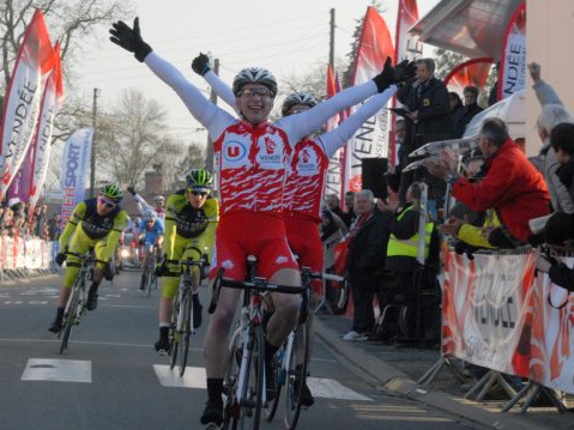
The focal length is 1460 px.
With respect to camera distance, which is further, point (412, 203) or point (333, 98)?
point (412, 203)

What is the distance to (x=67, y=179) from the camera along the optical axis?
174ft

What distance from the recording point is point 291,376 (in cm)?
978

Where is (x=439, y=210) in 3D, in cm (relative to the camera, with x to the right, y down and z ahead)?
(180, -6, 1723)

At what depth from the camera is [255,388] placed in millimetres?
8305

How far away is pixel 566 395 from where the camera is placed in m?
11.5

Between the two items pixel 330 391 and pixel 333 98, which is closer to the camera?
pixel 333 98

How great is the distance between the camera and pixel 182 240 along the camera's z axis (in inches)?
564

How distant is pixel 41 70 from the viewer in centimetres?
4105

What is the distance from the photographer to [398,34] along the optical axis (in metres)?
25.8

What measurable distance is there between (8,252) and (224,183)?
32.0 meters

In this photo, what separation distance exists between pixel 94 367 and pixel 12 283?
79.3 feet

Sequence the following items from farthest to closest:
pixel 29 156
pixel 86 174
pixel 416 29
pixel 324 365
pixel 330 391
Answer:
pixel 86 174 → pixel 29 156 → pixel 416 29 → pixel 324 365 → pixel 330 391

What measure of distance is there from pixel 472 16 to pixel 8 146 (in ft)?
48.7

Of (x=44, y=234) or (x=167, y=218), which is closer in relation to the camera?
(x=167, y=218)

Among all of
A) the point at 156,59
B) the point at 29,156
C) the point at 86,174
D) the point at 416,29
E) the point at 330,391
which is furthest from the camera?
the point at 86,174

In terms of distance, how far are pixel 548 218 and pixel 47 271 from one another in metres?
42.3

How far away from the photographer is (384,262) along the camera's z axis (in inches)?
728

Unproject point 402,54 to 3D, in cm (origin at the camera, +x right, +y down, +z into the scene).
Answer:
(203, -284, 2570)

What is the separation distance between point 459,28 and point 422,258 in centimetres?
1640

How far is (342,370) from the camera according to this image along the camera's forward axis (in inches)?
587

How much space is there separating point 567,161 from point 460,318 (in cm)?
323

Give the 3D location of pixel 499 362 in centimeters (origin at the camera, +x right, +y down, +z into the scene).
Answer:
(166, 115, 1137)
